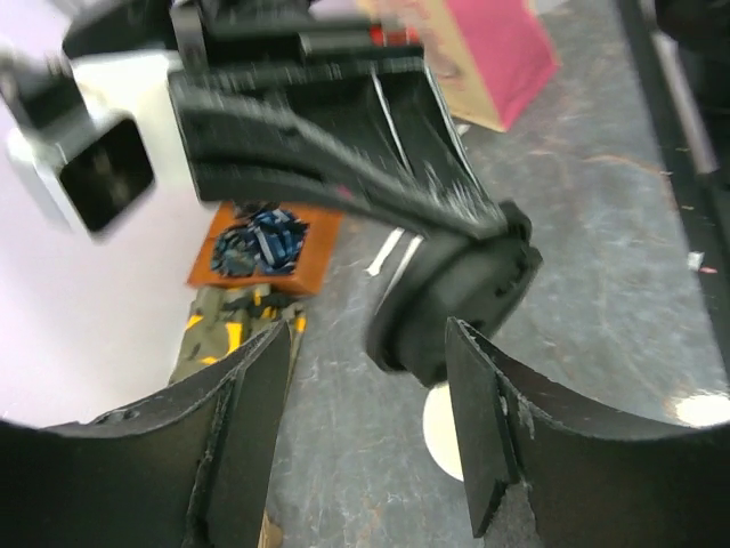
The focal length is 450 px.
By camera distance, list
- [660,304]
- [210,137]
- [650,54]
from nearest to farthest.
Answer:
[210,137], [660,304], [650,54]

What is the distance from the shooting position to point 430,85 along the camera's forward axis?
0.18 metres

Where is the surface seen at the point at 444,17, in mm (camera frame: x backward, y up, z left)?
(-439, 255, -72)

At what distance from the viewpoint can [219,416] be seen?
0.08m

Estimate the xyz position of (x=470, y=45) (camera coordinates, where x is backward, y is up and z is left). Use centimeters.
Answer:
(-45.5, 23.6, -10.1)

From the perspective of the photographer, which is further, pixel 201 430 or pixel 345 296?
pixel 345 296

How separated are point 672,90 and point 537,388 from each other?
1.641 feet

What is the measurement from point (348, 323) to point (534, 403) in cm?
48.2

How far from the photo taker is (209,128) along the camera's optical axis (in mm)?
160

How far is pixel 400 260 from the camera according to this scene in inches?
21.85

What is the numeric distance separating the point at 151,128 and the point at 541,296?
1.206 feet

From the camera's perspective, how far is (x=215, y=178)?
0.18 meters

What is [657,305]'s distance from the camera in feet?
1.22

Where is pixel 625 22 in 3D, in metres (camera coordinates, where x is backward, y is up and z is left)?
(-0.524, 0.300, -0.301)

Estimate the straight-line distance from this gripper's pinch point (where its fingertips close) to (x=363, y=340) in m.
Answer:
0.39

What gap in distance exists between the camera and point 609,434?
0.06 m

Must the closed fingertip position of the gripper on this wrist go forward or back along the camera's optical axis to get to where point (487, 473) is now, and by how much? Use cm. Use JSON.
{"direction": "back", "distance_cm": 5.3}

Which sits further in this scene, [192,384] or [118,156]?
[118,156]

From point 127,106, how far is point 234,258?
479 mm

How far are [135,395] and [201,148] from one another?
2.087 ft

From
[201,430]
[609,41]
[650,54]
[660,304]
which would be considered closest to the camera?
[201,430]

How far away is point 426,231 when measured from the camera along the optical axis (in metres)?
0.17

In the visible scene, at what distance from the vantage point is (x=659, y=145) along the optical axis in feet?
1.42

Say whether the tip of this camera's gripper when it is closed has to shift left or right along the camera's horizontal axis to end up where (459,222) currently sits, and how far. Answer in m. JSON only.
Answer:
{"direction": "right", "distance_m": 0.032}

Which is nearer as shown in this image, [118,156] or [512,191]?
[118,156]

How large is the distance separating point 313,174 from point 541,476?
0.14 metres

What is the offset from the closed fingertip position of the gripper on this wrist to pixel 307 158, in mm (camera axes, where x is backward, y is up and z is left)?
(-17, 62, 22)
